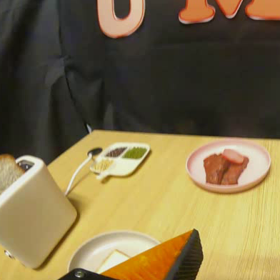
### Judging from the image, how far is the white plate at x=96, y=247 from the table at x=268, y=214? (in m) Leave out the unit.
0.337

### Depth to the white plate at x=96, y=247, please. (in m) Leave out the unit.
0.402

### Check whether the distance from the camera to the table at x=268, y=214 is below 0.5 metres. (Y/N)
Y.

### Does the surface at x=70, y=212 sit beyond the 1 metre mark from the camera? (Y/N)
N.

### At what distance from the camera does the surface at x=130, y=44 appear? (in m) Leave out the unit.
0.790

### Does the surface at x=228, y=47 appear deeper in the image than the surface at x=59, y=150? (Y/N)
N.

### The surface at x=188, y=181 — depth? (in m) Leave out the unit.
0.539

